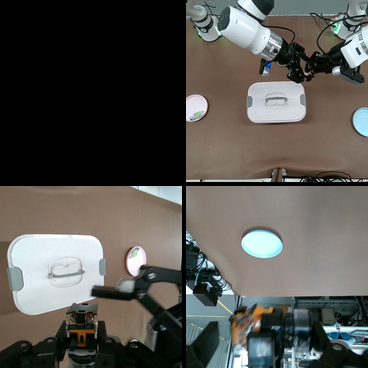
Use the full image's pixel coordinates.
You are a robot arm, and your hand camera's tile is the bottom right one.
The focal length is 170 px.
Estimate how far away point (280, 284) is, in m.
1.124
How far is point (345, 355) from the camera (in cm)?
9.9
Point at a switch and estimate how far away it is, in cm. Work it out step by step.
Position in the image: (249, 319)
Edge pixels: (231, 340), (259, 305)
Size in the image = sqrt((259 - 231)^2 + (340 - 305)^2) = 45 px
Physical size: about 4.2 cm
Depth = focal length * physical size / size in the image = 170 * 4.2 / 45 = 15.9 cm
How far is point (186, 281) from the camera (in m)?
1.033
